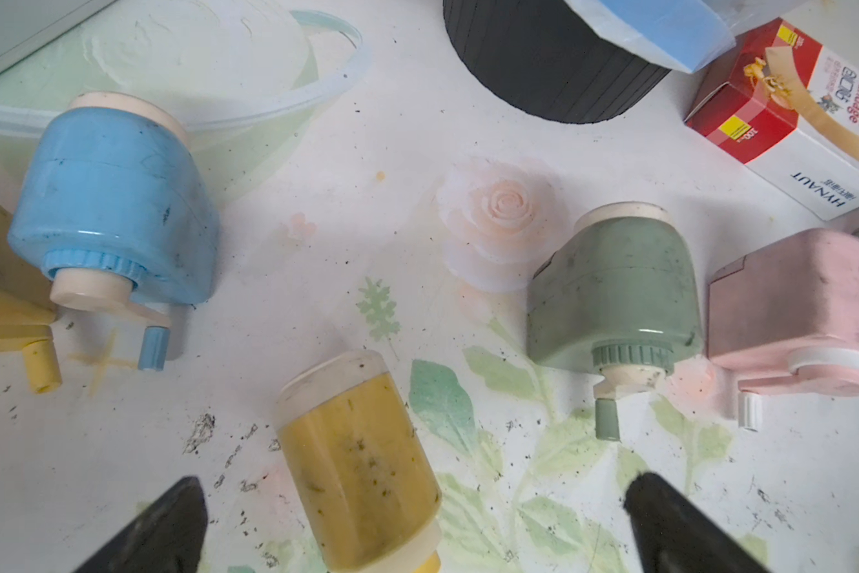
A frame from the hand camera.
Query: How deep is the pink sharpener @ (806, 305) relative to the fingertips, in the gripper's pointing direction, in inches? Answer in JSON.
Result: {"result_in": 5.0}
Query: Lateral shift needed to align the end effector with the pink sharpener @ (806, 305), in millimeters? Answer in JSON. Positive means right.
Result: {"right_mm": 196}
